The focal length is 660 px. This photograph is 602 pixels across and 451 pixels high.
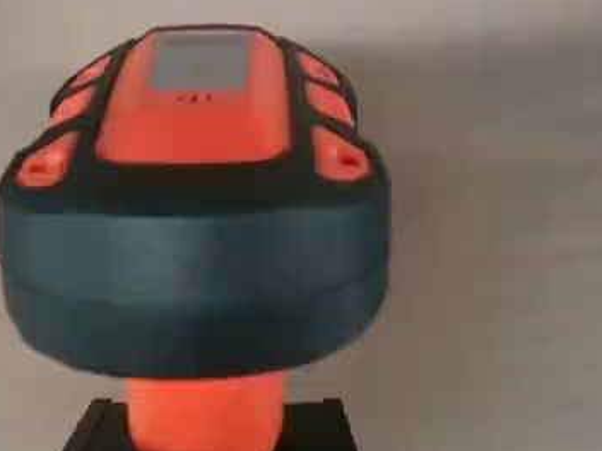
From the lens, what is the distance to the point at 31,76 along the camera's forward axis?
276 mm

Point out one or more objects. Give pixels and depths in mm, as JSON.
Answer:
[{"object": "barcode scanner", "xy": [195, 248], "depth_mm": 79}]

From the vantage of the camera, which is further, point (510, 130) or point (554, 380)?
point (554, 380)

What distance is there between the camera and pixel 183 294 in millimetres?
80

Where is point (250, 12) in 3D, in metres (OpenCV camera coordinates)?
(-0.020, -0.085, 0.263)

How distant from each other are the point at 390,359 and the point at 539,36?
0.160 metres

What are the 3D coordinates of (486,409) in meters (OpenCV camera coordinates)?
(0.092, 0.091, 0.334)

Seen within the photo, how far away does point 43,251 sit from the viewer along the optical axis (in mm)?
82

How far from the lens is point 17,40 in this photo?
0.886ft

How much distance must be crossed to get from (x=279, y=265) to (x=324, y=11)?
0.201 meters

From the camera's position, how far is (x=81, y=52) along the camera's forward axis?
0.271 m

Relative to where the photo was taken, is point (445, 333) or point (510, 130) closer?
point (510, 130)

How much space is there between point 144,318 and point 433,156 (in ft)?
0.722

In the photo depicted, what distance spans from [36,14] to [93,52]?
0.027m

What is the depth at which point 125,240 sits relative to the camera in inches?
3.09

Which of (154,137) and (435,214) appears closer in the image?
(154,137)

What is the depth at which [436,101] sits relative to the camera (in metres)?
0.274

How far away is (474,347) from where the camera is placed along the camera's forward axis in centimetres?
32.1
